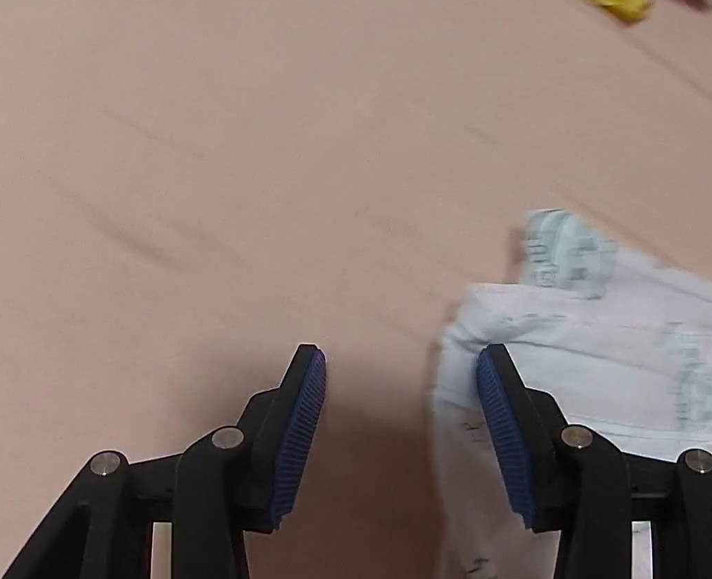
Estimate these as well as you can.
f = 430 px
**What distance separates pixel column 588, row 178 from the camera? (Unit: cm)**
17.5

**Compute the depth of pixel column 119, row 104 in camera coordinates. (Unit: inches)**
6.2

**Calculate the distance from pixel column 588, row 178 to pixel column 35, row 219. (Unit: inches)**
9.6

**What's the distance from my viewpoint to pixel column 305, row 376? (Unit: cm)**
10.3

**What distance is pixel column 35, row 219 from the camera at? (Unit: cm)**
13.6

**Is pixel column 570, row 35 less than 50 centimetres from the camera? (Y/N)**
Y

